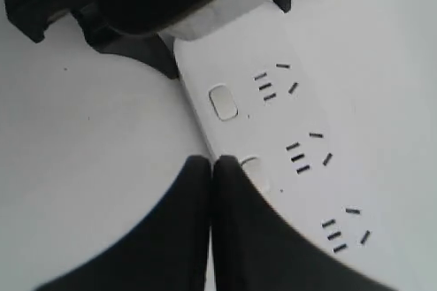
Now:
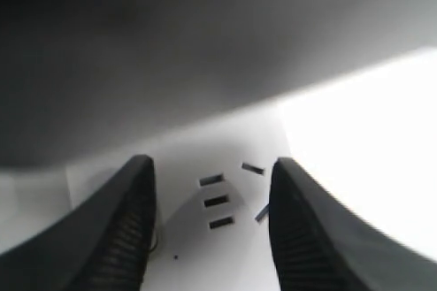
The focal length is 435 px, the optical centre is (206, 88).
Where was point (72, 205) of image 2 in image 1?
[188, 112]
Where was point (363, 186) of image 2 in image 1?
[353, 75]
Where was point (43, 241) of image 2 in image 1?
on the gripper
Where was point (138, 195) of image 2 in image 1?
on the gripper
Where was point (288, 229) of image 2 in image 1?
on the gripper
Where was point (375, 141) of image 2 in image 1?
[358, 47]
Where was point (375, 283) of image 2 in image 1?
on the gripper
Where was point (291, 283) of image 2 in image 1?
on the gripper
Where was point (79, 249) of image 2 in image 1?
on the gripper
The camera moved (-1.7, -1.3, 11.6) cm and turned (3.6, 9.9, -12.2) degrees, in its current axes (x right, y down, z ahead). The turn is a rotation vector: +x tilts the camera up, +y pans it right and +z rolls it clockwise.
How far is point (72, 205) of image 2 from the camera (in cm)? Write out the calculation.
Same point in image 1: (188, 112)
Lens distortion: small
Corrected for the turn = (188, 112) rotated by (-3.6, -9.9, 12.2) degrees = (104, 128)
Disparity in y = 128 − 205 = -77 px
Pixels from centre = 128 − 88 = 40 px
Depth = (focal length × move down − pixels from centre × move ahead) / disparity = (435 × (-1.3) − 40 × 11.6) / (-77) = (-565.5 − 464) / (-77) = -1029.5 / (-77) = 13.4 cm
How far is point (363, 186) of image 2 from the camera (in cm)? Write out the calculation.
Same point in image 1: (353, 75)
Lens distortion: small
Corrected for the turn = (353, 75) rotated by (-3.6, -9.9, 12.2) degrees = (270, 125)
Disparity in x = 270 − 363 = -93 px
Pixels from centre = 270 − 206 = 64 px
Depth = (focal length × move right − pixels from centre × move ahead) / disparity = (435 × (-1.7) − 64 × 11.6) / (-93) = (-739.5 − 742.4) / (-93) = -1481.9 / (-93) = 15.9 cm
